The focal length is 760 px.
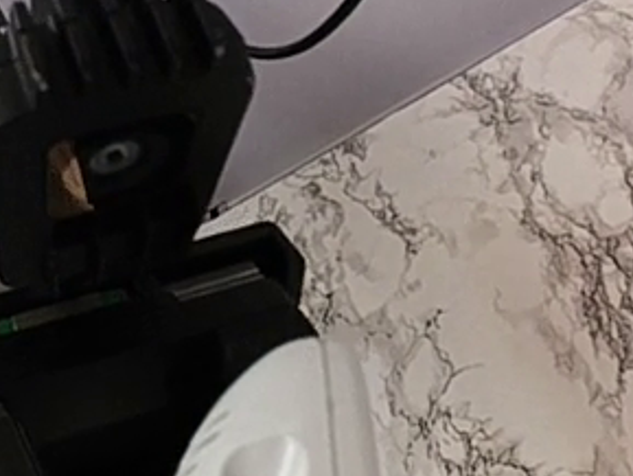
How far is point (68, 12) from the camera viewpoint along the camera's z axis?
8.8cm

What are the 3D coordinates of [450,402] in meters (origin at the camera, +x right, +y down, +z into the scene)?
(0.076, 0.092, 0.417)

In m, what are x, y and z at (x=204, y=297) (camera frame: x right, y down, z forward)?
(-0.023, 0.012, 0.154)

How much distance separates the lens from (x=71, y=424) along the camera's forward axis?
0.141 metres

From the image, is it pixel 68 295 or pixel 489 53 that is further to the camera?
pixel 489 53

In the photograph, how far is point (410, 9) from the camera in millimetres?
703

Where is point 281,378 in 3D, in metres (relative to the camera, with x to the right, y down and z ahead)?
(-0.003, 0.012, 0.066)

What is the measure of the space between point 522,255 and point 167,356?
0.365 m

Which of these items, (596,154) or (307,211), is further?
(307,211)

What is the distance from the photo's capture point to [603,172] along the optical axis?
48.6 cm

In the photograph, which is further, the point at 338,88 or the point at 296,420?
the point at 338,88

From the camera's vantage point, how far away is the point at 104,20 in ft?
0.284

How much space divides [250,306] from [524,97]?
0.489 meters

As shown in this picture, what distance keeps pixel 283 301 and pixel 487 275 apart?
338 millimetres

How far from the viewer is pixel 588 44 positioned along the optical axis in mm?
599

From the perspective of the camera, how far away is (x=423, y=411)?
422 mm

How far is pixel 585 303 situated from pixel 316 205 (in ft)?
0.872

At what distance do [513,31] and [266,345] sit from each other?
67.0cm

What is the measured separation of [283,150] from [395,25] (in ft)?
0.545

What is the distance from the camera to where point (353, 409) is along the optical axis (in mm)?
64

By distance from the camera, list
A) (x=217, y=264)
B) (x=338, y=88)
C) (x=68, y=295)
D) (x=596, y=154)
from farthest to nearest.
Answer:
(x=338, y=88)
(x=596, y=154)
(x=217, y=264)
(x=68, y=295)

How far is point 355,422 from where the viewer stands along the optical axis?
2.49 inches

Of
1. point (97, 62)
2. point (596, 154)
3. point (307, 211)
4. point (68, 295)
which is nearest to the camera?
point (97, 62)
